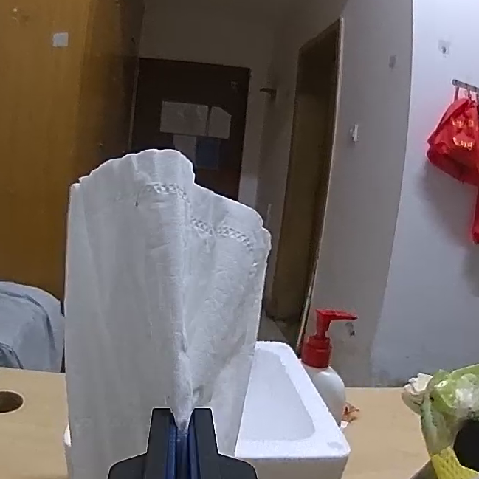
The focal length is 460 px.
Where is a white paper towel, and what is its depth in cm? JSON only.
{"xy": [165, 261], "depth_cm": 12.6}
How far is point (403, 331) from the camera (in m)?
1.766
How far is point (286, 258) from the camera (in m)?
3.193
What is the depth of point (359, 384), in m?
1.869
